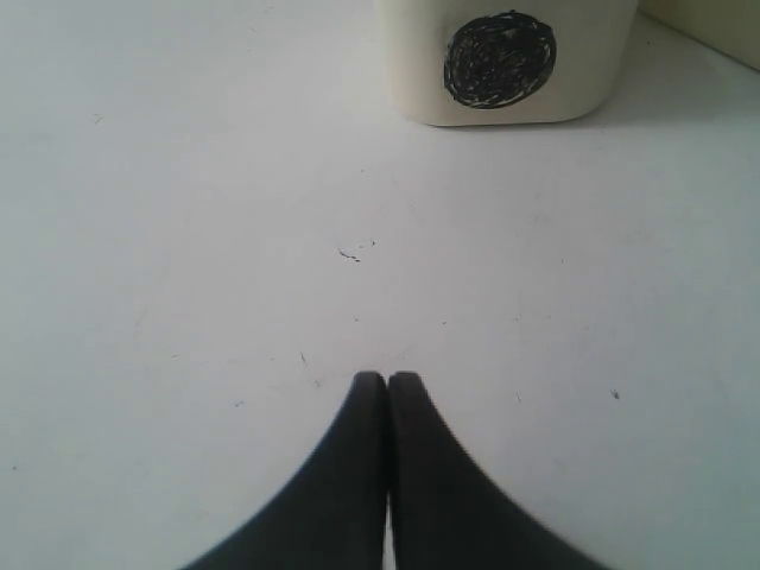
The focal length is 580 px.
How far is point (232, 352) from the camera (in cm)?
29.0
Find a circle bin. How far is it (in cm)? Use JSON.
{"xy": [505, 71], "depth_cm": 31.7}
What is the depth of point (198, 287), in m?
0.317
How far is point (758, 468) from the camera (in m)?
0.233
